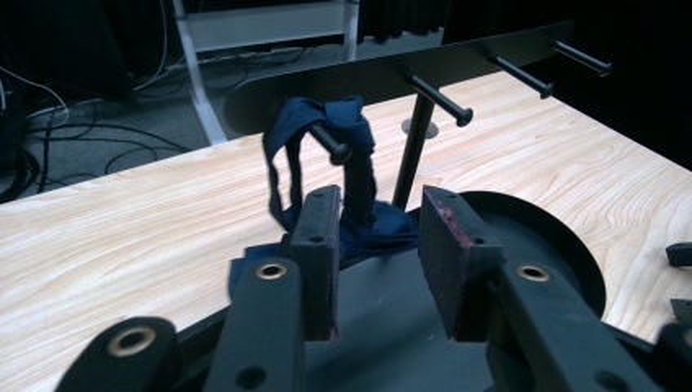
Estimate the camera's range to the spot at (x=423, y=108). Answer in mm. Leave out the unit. 210
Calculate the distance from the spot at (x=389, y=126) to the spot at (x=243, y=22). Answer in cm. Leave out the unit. 123.4
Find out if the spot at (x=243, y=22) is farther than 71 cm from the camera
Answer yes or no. Yes
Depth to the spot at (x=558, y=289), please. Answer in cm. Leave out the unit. 6.4
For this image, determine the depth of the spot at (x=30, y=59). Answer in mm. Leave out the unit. 1401
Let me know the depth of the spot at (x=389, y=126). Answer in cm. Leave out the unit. 46.8
